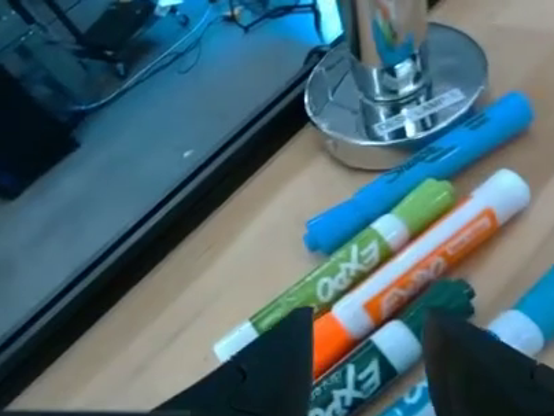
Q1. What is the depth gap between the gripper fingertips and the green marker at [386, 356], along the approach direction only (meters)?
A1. 0.036m.

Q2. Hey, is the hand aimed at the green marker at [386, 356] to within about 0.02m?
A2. No.

